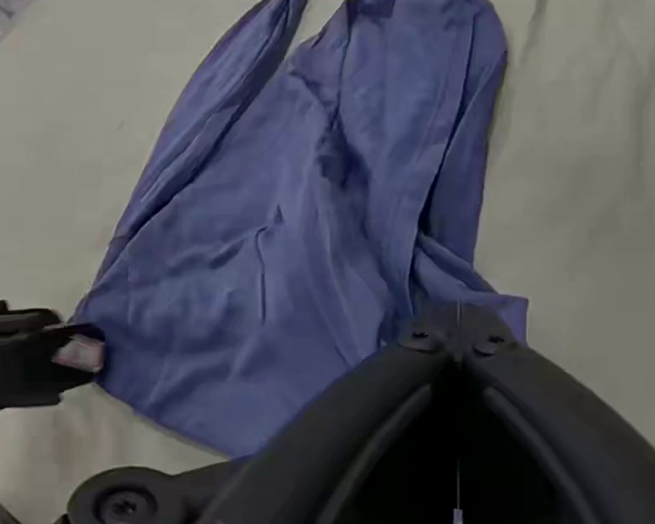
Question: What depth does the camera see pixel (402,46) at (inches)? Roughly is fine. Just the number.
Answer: 14

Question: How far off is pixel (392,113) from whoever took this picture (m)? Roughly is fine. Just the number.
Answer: 0.33

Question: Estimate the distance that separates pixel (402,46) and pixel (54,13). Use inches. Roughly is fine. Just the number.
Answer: 36

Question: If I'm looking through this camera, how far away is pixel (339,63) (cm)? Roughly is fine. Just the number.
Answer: 38

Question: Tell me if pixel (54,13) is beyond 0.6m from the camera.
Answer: Yes.

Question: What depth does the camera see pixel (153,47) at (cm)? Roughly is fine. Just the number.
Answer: 55

